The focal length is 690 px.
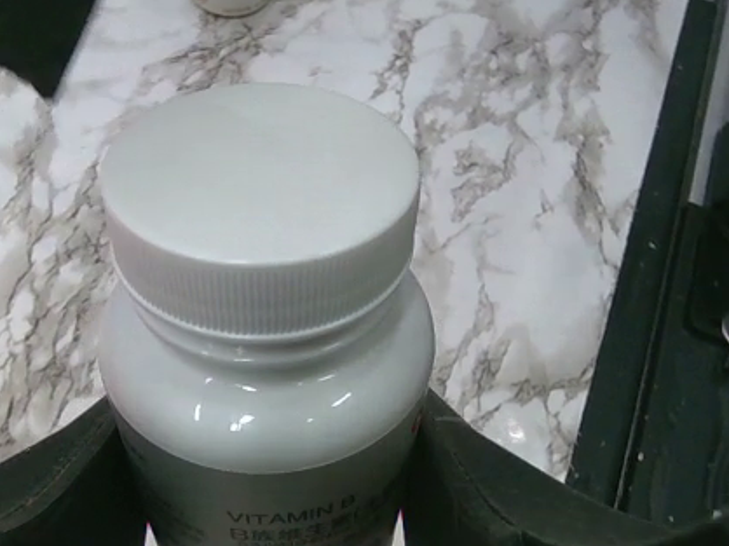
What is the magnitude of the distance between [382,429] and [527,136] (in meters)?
0.470

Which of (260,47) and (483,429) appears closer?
(483,429)

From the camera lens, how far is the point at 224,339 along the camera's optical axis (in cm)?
7.7

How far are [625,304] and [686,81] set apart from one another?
23.5 centimetres

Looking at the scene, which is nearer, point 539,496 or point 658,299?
point 539,496

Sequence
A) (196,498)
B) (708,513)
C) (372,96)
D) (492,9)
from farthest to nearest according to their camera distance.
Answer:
(492,9), (372,96), (708,513), (196,498)

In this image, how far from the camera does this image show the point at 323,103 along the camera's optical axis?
0.305 ft

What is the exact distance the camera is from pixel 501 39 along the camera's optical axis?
1.913 ft

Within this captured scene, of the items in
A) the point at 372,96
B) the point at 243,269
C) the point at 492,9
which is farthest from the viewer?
the point at 492,9

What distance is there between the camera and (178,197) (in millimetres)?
76

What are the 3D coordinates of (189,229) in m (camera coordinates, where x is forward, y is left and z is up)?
(0.073, 0.019, 0.005)

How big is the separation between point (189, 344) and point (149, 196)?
1.8 centimetres

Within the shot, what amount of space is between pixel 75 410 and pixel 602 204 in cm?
38.0

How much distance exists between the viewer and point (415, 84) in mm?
541

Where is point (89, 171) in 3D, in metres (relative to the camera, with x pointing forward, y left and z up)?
(0.454, 0.187, 0.069)

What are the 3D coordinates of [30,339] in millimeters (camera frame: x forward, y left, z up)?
(386, 197, -39)

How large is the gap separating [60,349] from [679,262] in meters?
0.411

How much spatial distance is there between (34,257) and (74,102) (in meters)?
0.133

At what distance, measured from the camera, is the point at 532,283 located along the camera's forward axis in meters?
0.460

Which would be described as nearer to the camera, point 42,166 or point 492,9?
point 42,166

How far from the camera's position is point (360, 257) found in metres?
0.075

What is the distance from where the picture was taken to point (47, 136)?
1.520 ft

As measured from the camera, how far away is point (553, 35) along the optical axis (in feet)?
1.952
